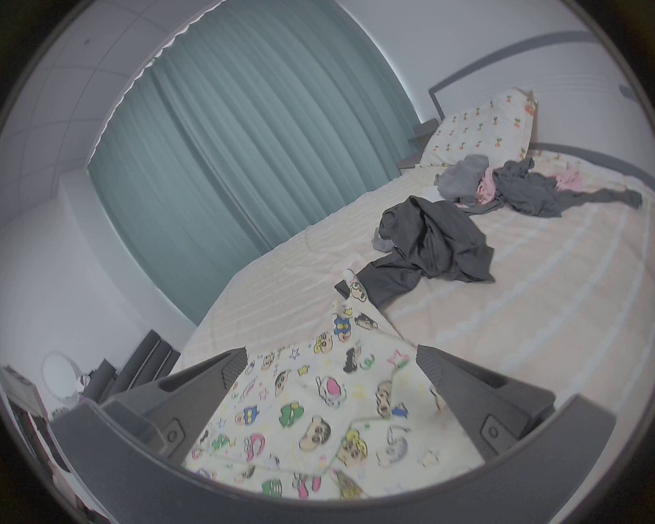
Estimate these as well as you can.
1. Checking: how far is the spot at <325, 222> from my camera right now, in mm? Just the number.
1065
2. Tell me how much more distant the spot at <326, 364> is than the spot at <428, 366>. (in mm) Just the number.
190
3. Out of the spot at <322, 240> and the spot at <227, 180>, which one is the farther away?
spot at <227, 180>
4. What's the distance to the spot at <245, 148> from the camera position, in mm? Just the number.
1185
